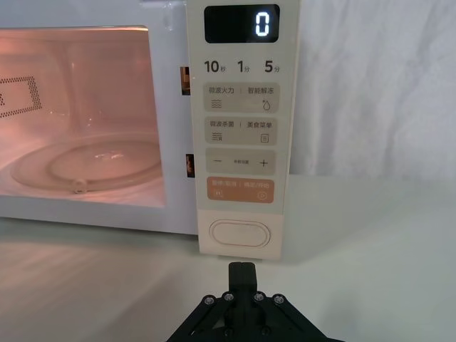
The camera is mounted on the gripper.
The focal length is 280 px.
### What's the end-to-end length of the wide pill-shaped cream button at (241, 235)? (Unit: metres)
0.058m

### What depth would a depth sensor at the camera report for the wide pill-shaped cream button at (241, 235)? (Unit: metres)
0.266m

